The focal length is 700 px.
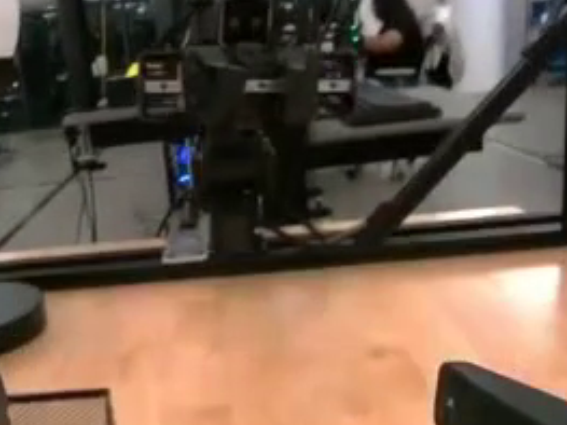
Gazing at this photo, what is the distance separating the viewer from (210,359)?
559mm

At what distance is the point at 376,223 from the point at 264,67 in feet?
0.815

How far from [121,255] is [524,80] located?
464 mm

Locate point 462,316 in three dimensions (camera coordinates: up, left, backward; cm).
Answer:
(-8.8, -14.7, -61.8)

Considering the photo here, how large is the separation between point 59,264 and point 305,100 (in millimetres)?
381

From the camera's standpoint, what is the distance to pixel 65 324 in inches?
25.51

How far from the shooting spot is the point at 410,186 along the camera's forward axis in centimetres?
76.8

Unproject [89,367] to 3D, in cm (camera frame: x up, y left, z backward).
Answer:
(-12.8, 16.1, -55.4)

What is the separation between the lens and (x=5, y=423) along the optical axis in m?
0.096

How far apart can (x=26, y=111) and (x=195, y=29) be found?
4.566m

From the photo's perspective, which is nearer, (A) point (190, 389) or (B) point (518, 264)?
(A) point (190, 389)

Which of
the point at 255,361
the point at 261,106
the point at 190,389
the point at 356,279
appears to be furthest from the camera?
the point at 356,279

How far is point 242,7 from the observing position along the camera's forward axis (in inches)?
23.87

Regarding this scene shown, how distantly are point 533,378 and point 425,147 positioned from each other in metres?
0.800

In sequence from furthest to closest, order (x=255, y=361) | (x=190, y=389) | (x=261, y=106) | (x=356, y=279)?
(x=356, y=279) > (x=261, y=106) > (x=255, y=361) > (x=190, y=389)

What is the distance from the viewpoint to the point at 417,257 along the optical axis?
779 mm

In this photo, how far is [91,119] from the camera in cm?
123.7

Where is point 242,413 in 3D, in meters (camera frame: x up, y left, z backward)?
(-0.138, 0.029, -0.477)

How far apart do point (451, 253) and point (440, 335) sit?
0.683ft

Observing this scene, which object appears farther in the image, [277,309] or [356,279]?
[356,279]

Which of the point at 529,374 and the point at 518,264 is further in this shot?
the point at 518,264

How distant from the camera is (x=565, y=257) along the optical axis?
0.752 meters

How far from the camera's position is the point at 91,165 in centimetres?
130.6
